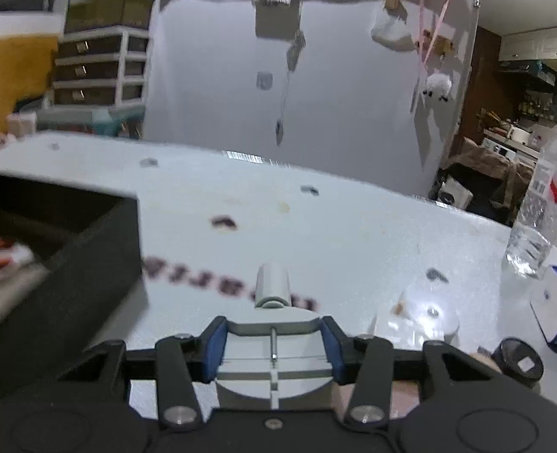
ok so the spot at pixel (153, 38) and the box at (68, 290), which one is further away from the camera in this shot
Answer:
spot at pixel (153, 38)
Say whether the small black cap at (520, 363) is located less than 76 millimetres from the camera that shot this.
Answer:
no
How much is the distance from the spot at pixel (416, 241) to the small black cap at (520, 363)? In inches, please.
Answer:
8.4
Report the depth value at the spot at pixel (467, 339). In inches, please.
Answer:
8.7
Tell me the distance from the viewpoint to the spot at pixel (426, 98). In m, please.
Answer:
0.927
